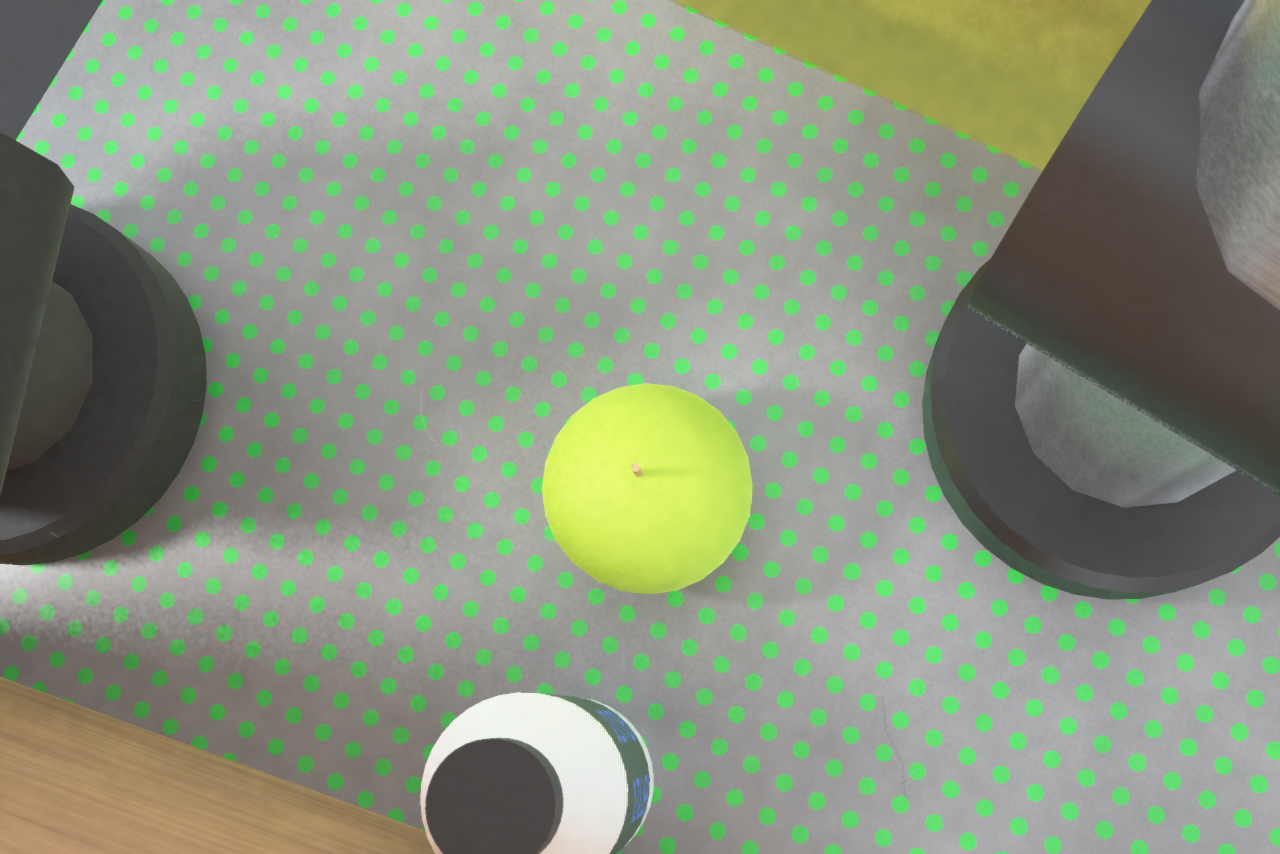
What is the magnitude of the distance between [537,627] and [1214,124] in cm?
28.4

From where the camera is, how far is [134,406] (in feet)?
1.552

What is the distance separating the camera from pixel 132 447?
47.1 cm

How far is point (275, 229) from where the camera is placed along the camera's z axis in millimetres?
517

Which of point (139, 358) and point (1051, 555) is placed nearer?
point (1051, 555)

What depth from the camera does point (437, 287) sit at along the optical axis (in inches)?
20.00

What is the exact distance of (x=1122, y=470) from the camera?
396 millimetres

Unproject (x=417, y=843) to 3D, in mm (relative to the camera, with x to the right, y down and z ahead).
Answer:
(-66, 123, 445)

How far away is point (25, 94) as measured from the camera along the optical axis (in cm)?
143.3

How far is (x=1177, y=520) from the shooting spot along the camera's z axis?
436 millimetres

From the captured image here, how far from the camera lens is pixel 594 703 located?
449 millimetres

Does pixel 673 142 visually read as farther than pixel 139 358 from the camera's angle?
Yes

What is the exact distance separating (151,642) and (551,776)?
20.5cm

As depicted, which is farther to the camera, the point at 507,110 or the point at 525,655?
the point at 507,110

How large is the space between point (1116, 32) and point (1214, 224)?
28.2 cm

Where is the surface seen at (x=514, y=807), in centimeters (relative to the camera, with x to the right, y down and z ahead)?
(-2.8, 8.6, 34.1)

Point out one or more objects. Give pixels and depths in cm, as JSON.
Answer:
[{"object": "bottle", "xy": [536, 778], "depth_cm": 34.2}]

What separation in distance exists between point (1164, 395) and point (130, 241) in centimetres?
33.9
